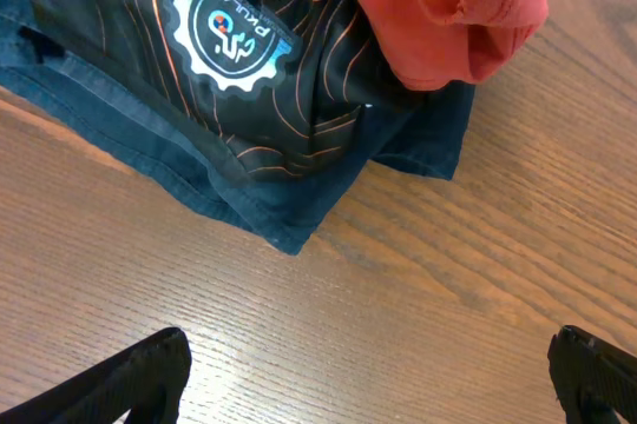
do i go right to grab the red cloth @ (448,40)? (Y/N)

Y

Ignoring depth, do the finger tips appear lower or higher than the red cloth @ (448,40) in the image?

lower

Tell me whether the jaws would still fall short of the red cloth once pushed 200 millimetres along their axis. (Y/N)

N

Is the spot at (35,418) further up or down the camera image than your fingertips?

down

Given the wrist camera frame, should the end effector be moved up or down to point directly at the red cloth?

up

